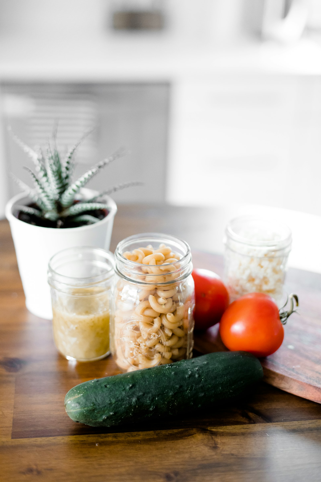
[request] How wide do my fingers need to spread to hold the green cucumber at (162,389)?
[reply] 46 millimeters
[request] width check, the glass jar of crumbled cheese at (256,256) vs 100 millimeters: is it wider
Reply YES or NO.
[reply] NO
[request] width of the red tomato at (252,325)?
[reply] 63 millimeters
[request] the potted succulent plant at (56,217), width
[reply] 119 millimeters
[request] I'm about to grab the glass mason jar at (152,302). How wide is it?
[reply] 79 millimeters
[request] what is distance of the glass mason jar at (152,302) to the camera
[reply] 634 millimeters
